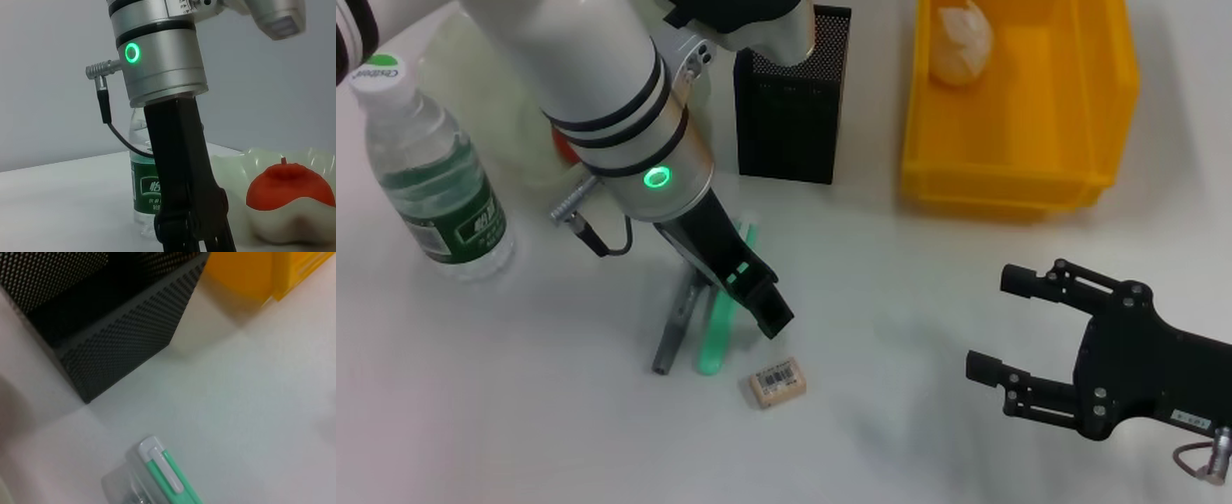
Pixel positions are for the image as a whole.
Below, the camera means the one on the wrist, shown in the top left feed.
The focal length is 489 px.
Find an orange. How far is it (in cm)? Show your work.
Location: (290, 186)
Edges: (249, 186), (325, 182)
Apparent size = √((325 − 249)² + (186 − 182)²) = 76 px
Actual size ≈ 7.6 cm
Depth = focal length × actual size ÷ apparent size = 489 × 7.6 ÷ 76 = 48.9 cm
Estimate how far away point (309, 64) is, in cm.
73.1
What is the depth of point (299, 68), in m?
0.750
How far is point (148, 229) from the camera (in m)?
0.514
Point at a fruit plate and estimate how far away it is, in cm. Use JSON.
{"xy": [274, 224], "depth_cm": 45.2}
